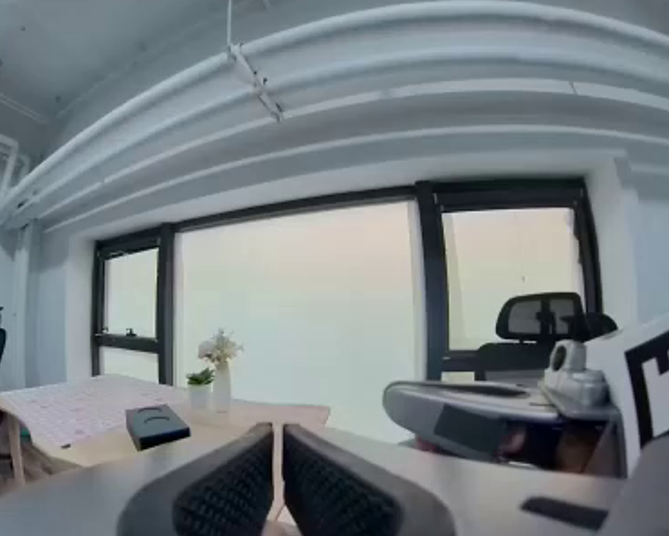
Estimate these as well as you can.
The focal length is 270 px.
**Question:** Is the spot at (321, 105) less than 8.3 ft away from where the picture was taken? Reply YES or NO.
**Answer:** YES

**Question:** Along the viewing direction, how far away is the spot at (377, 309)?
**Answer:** 4.7 ft

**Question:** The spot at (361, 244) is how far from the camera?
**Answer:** 5.0 ft

